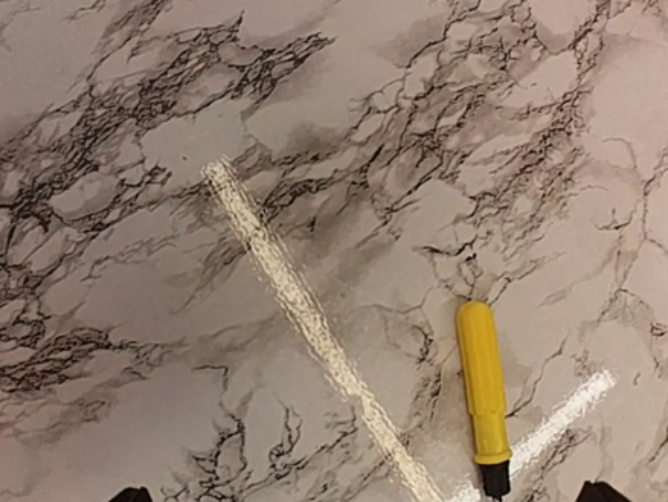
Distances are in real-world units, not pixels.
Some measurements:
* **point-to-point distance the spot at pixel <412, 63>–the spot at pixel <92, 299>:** 22.1 cm.
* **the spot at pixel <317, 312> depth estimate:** 25.2 cm.
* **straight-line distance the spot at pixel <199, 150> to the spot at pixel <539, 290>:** 19.9 cm.
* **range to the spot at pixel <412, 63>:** 28.8 cm.
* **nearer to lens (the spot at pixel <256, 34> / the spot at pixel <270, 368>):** The spot at pixel <270, 368>.
